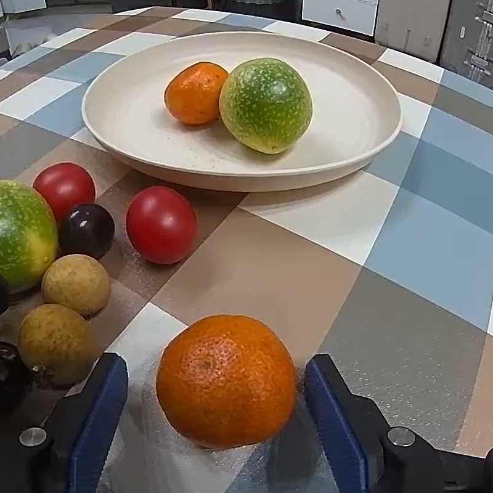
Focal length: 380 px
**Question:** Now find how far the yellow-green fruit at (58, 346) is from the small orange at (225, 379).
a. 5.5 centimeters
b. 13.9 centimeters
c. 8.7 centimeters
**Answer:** a

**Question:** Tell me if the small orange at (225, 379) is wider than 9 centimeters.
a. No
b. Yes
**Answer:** a

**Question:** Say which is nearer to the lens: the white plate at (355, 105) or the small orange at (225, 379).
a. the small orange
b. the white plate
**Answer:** a

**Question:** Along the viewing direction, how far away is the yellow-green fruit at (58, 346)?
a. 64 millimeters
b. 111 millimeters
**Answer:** b

